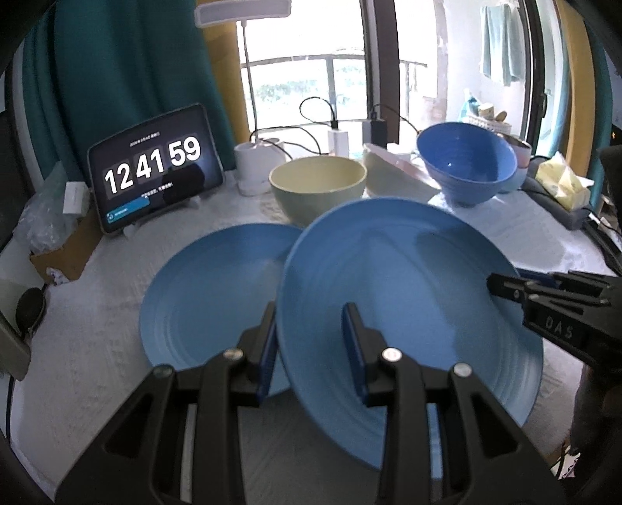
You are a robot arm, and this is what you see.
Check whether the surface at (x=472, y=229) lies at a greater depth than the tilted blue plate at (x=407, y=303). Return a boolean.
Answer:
true
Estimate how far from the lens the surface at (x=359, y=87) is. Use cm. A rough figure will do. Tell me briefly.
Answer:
The distance from the camera to the surface at (x=359, y=87) is 170 centimeters.
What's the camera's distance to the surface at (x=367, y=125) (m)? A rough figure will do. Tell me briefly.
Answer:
The z-distance from the camera to the surface at (x=367, y=125) is 0.40 meters.
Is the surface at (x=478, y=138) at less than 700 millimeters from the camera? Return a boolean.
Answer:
true
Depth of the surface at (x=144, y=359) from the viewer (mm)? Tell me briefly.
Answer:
From the lens, the surface at (x=144, y=359) is about 163 millimeters away.
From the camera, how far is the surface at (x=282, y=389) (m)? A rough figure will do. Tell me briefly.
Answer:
The camera is separated from the surface at (x=282, y=389) by 0.13 meters.
